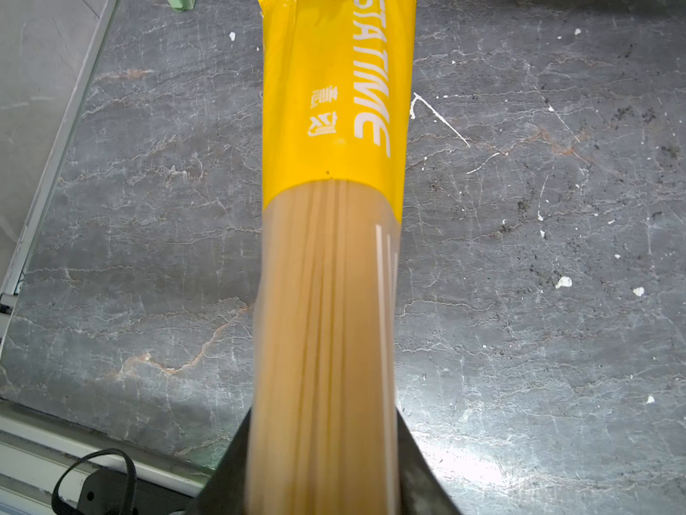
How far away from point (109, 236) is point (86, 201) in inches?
1.79

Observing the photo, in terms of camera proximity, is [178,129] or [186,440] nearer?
[186,440]

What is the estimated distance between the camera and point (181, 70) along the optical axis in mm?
285

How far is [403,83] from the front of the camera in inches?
4.91

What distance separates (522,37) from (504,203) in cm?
15.3

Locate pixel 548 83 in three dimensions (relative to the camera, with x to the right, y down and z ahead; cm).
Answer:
(18.2, -14.5, 26.5)

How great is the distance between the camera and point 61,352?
24.7 centimetres

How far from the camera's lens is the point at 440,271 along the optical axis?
0.24 m

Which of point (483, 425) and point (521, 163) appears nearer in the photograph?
point (483, 425)

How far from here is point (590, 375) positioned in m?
0.23

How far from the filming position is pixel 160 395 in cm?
23.8

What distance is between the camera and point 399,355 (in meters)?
0.24

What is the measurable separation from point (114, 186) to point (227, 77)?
0.503 feet

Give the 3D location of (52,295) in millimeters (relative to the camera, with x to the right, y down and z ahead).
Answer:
(-277, 34, 255)

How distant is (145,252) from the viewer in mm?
257

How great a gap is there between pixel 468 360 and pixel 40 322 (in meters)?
0.38

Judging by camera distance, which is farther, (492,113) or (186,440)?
(492,113)

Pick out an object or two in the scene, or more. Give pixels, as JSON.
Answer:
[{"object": "yellow-ended clear spaghetti bag", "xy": [330, 266]}]
